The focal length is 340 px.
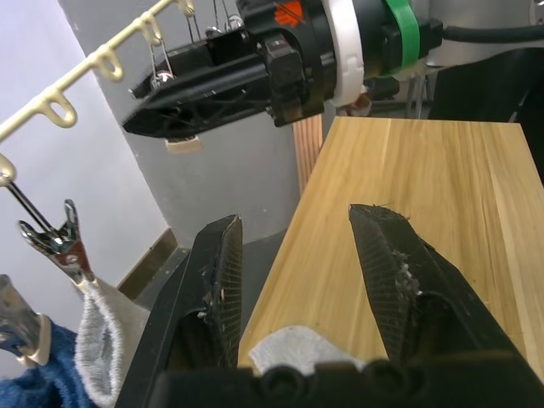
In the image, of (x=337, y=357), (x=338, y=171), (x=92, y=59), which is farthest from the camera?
(x=338, y=171)

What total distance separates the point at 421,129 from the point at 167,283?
56.5cm

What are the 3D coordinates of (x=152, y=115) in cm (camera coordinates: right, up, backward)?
(-5.1, 3.6, -13.7)

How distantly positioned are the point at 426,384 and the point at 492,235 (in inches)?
15.79

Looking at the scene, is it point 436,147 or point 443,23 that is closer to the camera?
point 443,23

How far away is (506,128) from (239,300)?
586 millimetres

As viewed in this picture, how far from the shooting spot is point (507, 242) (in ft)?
1.220

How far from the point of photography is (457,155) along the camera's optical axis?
0.491 meters

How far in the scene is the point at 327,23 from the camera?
138mm

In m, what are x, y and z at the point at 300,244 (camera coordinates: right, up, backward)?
(0.030, -0.052, -0.402)

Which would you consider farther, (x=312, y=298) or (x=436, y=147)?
(x=436, y=147)

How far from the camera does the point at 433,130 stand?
54.3 cm

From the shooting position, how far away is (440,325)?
0.065 meters

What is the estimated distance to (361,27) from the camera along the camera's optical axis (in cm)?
13.8

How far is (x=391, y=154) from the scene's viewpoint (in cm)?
51.2

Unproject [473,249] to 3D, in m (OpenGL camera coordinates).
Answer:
(0.223, -0.055, -0.372)

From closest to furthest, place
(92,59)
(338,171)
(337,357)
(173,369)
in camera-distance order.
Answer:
(173,369)
(92,59)
(337,357)
(338,171)

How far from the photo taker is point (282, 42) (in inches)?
5.32

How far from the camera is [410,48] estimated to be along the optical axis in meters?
0.145

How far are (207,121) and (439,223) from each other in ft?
1.154

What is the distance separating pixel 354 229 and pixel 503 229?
0.374 metres

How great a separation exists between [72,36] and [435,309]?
994 millimetres

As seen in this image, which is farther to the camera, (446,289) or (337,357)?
(337,357)
